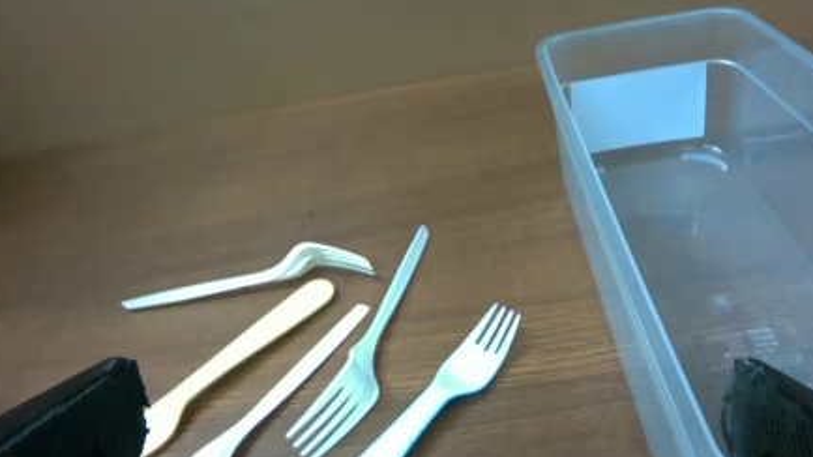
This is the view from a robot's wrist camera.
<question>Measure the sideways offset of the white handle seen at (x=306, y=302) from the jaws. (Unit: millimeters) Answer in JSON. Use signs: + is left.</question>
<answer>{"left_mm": 79}</answer>
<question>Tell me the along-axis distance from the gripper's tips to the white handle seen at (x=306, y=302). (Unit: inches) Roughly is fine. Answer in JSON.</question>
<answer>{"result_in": 9}</answer>
